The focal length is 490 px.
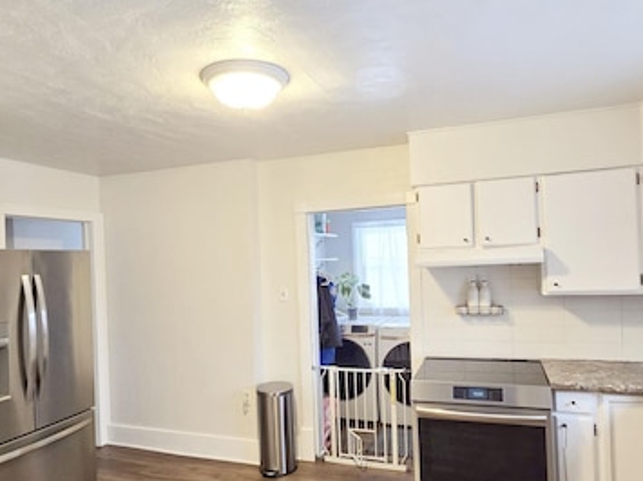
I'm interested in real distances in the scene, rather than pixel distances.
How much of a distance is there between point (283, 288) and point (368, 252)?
189cm

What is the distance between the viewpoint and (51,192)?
392 cm

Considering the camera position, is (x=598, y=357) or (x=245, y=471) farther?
(x=245, y=471)

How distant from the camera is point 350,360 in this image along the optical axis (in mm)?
4715

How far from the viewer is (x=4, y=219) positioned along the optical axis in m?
3.57

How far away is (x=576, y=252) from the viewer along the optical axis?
2918 mm

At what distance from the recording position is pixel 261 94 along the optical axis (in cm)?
220

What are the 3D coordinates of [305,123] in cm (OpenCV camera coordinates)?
(-10, -70, 303)

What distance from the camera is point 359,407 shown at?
4337mm

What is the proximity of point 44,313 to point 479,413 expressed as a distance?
2489 millimetres

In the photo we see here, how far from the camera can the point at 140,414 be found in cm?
417

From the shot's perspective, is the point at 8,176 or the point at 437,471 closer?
the point at 437,471

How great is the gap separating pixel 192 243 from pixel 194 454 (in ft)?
5.74

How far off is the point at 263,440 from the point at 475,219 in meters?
2.18

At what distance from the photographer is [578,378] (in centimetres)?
264

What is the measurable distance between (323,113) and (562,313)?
1982 mm

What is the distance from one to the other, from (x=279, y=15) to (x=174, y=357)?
3.11 metres

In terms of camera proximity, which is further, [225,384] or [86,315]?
[225,384]

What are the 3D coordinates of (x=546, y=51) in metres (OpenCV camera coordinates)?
(0.93, -0.78, 2.10)

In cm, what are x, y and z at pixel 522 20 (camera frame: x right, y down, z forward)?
(72, -78, 183)

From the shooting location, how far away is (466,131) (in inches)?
124
